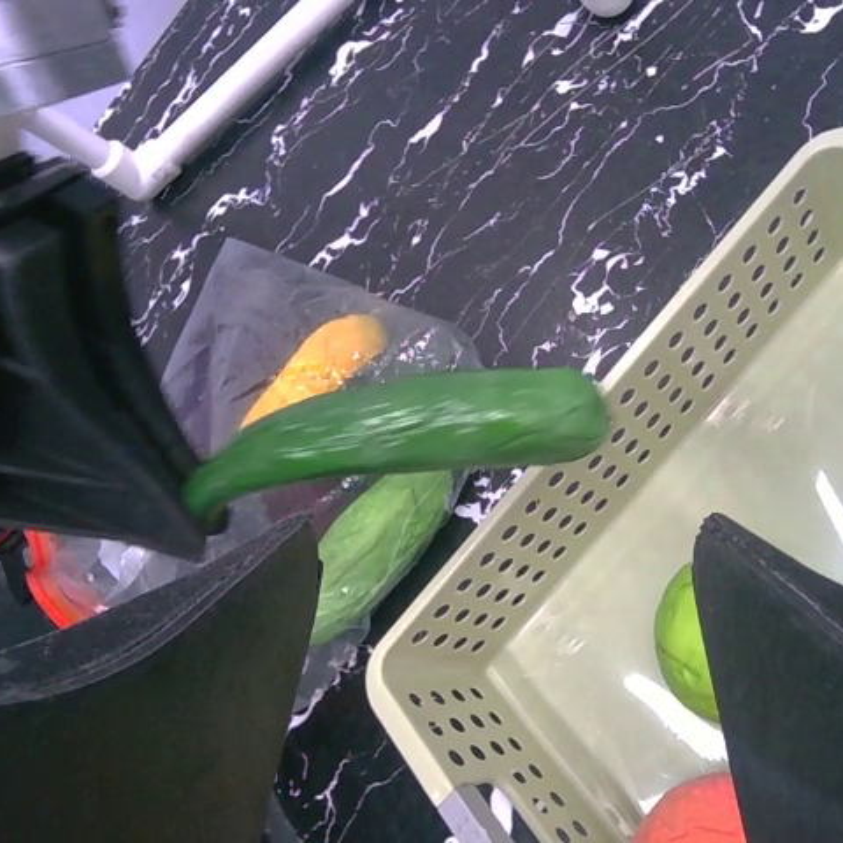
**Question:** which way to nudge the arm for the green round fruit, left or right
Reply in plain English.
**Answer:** Compared with the jaws, the green round fruit is off to the right.

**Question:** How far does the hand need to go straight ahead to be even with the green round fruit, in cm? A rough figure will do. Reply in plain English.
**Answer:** For the fingertips to be even with the green round fruit, the arm must advance 4 cm.

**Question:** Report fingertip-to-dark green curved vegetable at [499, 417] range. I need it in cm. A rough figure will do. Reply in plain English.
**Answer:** Distance from the fingertips to the dark green curved vegetable at [499, 417]: 7 cm.

